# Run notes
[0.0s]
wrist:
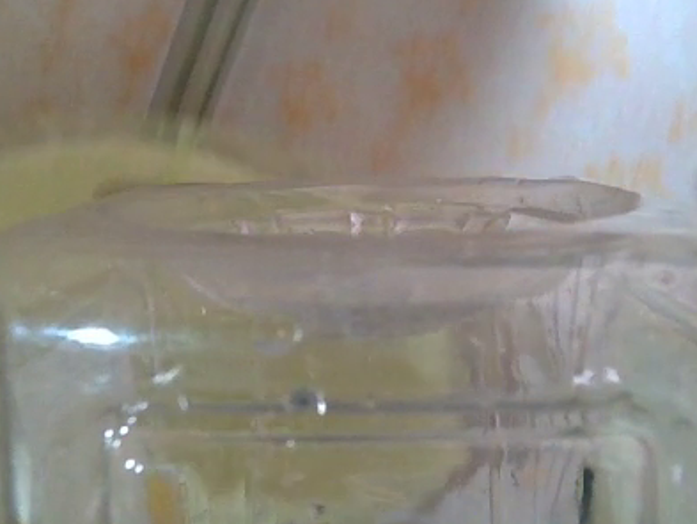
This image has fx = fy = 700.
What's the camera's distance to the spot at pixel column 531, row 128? Looking through the camera, the spot at pixel column 531, row 128 is about 41.9 cm away.
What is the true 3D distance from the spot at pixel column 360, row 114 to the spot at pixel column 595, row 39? The segment joining the spot at pixel column 360, row 114 and the spot at pixel column 595, row 39 has a length of 15.6 cm.
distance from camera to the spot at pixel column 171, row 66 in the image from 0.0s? Measured from the camera, the spot at pixel column 171, row 66 in the image from 0.0s is 47.6 cm away.
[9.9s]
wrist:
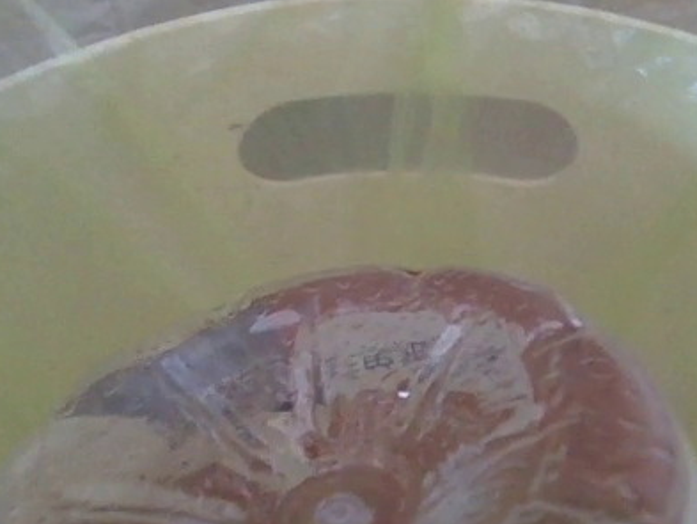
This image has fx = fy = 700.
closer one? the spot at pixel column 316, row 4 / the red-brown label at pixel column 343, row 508 Of the two, the spot at pixel column 316, row 4 and the red-brown label at pixel column 343, row 508, the one nearest the camera is the red-brown label at pixel column 343, row 508.
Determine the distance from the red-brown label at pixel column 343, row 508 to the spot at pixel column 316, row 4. In the real scene, the red-brown label at pixel column 343, row 508 and the spot at pixel column 316, row 4 are separated by 12.0 cm, point to point.
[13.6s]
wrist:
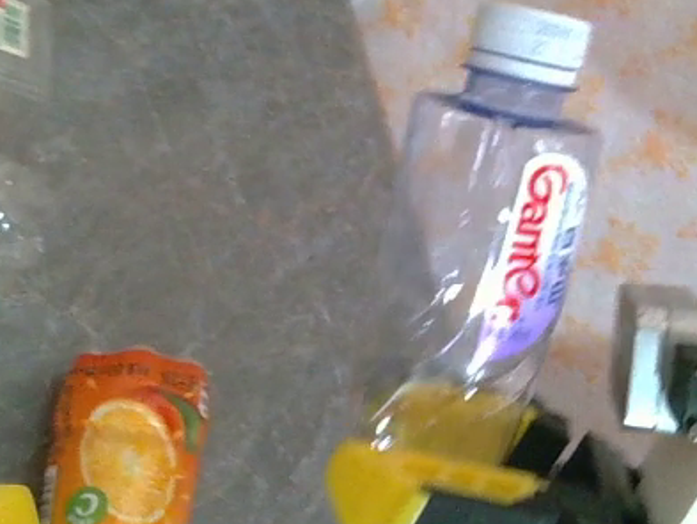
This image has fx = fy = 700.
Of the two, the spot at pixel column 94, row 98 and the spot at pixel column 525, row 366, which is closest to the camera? Of the spot at pixel column 94, row 98 and the spot at pixel column 525, row 366, the camera is closer to the spot at pixel column 525, row 366.
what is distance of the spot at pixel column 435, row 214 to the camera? The distance between the lens and the spot at pixel column 435, row 214 is 19.4 cm.
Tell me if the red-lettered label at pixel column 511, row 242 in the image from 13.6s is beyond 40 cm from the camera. no
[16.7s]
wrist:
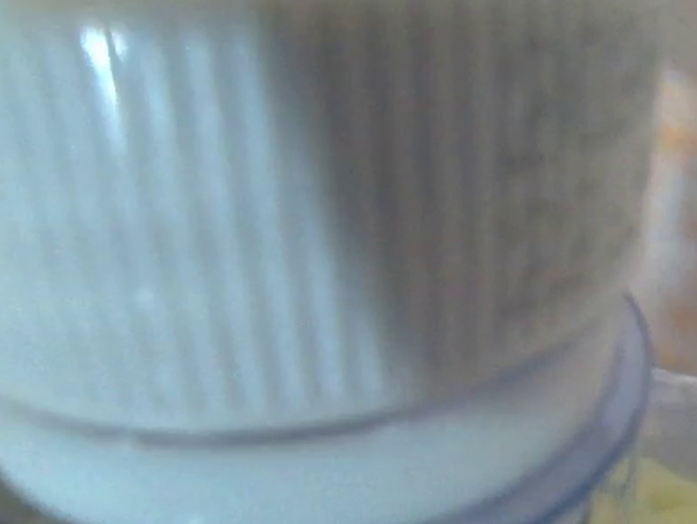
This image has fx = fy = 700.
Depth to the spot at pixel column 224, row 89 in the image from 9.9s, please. Along the camera's viewing axis, the spot at pixel column 224, row 89 in the image from 9.9s is 16.2 cm out.
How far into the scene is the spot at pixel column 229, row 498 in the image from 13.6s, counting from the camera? The z-distance from the camera to the spot at pixel column 229, row 498 in the image from 13.6s is 37.7 cm.
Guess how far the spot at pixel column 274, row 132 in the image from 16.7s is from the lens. The depth at the spot at pixel column 274, row 132 in the image from 16.7s is 18.1 cm.
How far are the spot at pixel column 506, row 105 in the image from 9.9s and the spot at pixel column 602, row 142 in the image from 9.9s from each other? As the crow flies, the spot at pixel column 506, row 105 in the image from 9.9s to the spot at pixel column 602, row 142 in the image from 9.9s is 2.6 cm.
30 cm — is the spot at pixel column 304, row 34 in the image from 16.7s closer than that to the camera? yes
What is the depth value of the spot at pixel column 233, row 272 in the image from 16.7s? In camera coordinates, the spot at pixel column 233, row 272 in the image from 16.7s has a depth of 19.1 cm.
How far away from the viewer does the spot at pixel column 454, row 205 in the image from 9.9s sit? The spot at pixel column 454, row 205 in the image from 9.9s is at a depth of 20.0 cm.
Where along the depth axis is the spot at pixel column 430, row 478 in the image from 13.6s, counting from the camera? Seen from the camera, the spot at pixel column 430, row 478 in the image from 13.6s lies at a depth of 20.7 cm.
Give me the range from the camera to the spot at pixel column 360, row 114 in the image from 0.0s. The estimated depth of the spot at pixel column 360, row 114 in the image from 0.0s from the camera is 46.6 cm.
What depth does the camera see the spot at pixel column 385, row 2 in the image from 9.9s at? The photo places the spot at pixel column 385, row 2 in the image from 9.9s at a depth of 15.6 cm.
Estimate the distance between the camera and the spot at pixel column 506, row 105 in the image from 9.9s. The z-distance from the camera to the spot at pixel column 506, row 105 in the image from 9.9s is 17.3 cm.
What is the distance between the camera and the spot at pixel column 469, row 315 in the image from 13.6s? Measured from the camera, the spot at pixel column 469, row 315 in the image from 13.6s is 19.9 cm away.
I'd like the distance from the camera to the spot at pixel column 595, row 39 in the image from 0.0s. The range from the camera to the spot at pixel column 595, row 39 in the image from 0.0s is 38.8 cm.
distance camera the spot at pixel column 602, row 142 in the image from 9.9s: Relative to the camera, the spot at pixel column 602, row 142 in the image from 9.9s sits at a depth of 17.4 cm.
